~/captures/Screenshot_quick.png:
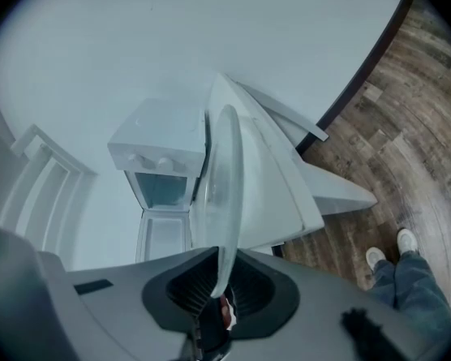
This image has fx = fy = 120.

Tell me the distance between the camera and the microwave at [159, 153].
261 millimetres.
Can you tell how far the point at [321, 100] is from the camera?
533 millimetres.
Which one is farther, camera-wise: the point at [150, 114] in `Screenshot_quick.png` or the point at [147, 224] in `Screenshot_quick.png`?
The point at [147, 224] in `Screenshot_quick.png`.
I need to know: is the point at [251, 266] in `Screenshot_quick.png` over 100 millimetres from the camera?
No.
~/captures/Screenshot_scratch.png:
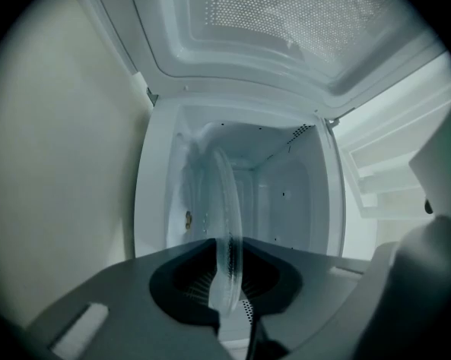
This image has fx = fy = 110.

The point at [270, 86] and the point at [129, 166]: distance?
163 millimetres.
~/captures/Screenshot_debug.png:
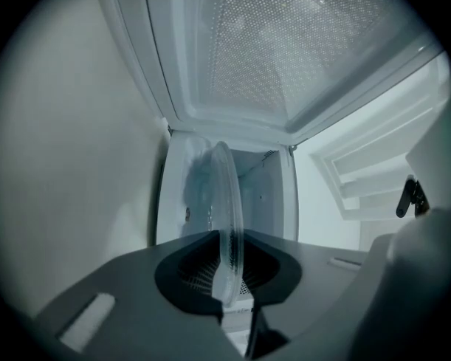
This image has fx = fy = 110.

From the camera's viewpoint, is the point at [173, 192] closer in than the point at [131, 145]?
No.
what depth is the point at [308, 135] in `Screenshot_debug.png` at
149 millimetres.
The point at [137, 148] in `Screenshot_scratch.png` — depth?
109 millimetres.
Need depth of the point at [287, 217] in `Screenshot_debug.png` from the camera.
175 millimetres.
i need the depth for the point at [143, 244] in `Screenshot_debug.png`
133 millimetres.
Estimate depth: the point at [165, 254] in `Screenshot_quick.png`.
445 millimetres.
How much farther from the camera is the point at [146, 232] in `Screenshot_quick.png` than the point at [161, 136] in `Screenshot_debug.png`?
298 millimetres.
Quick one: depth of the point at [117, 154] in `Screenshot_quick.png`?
234 millimetres.
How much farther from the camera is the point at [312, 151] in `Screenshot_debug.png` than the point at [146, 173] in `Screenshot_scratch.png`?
577 millimetres.
